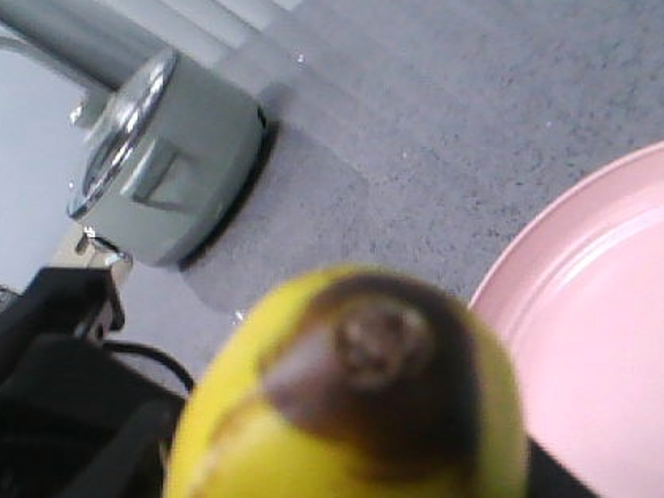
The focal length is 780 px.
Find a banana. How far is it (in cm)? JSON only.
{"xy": [345, 486], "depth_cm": 6.6}
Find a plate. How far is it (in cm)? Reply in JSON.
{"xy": [647, 304], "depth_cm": 32.8}
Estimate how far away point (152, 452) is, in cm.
8.9
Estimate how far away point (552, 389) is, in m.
0.35
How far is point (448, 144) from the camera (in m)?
0.55
